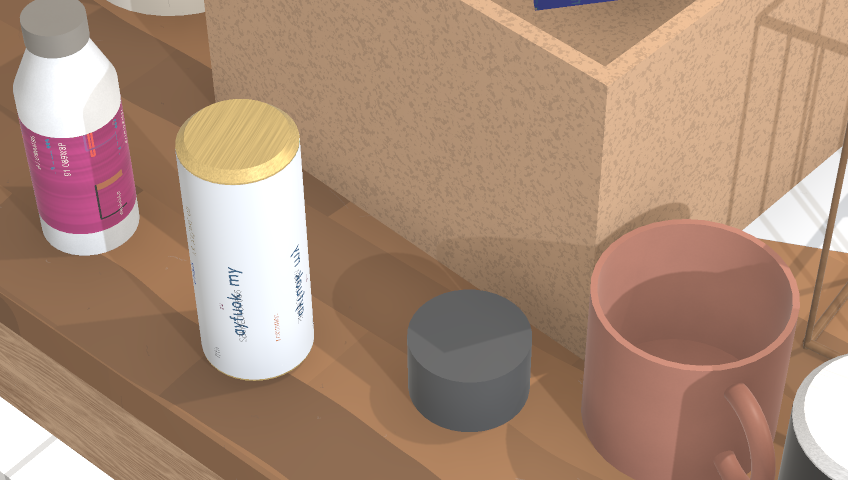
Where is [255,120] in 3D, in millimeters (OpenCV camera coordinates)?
(-72, -51, 821)

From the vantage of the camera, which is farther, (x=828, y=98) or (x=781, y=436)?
(x=828, y=98)

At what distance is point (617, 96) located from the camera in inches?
31.11

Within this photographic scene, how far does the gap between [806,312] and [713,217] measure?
64 mm

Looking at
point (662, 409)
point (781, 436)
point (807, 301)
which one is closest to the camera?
point (662, 409)

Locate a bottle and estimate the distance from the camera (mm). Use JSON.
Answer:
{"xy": [74, 132], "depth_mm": 895}

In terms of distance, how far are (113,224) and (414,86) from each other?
174 millimetres

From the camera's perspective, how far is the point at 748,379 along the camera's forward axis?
0.800 m

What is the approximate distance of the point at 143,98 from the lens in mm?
1036

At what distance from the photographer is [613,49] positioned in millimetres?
1057

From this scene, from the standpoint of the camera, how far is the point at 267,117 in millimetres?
822

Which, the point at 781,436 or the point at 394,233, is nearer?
the point at 781,436

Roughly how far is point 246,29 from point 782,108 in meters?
0.267

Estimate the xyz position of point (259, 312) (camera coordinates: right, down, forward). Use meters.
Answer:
(-0.073, 0.032, 0.856)

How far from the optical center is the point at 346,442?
34.16 inches

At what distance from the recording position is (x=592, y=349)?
831mm

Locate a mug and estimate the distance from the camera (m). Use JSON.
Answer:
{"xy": [688, 320], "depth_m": 0.894}

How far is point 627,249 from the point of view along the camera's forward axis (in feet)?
2.786

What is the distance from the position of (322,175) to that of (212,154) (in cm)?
18.2
